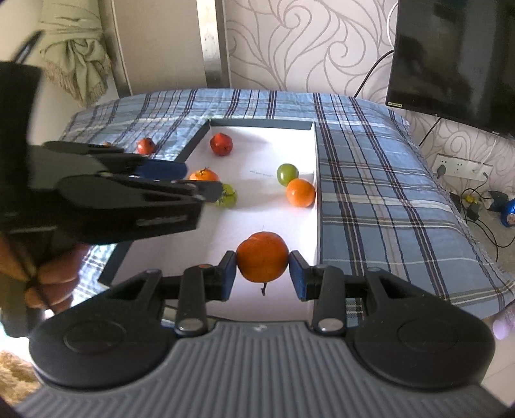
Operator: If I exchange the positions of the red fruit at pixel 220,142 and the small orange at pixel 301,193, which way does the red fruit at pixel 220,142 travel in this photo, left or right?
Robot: Right
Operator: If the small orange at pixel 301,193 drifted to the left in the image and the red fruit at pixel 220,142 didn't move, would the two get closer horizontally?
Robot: Yes
